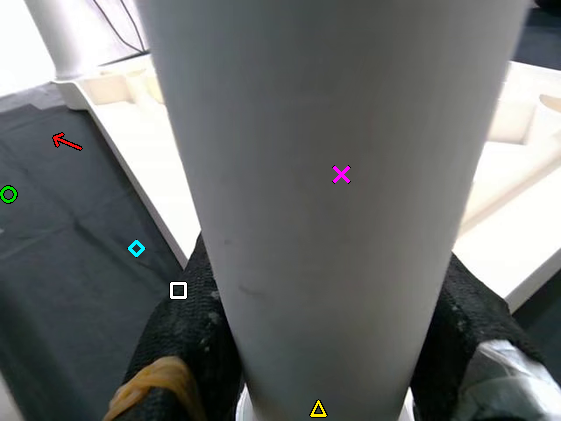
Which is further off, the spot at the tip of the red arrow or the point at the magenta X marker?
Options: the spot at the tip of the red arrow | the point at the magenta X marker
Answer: the spot at the tip of the red arrow
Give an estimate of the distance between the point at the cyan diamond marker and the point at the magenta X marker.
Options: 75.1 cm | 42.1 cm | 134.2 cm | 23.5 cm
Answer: 23.5 cm
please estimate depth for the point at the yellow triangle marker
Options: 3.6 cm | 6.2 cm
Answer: 6.2 cm
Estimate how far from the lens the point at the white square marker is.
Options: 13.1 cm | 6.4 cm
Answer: 6.4 cm
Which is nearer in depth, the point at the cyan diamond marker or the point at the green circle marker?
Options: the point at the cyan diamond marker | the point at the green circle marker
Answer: the point at the cyan diamond marker
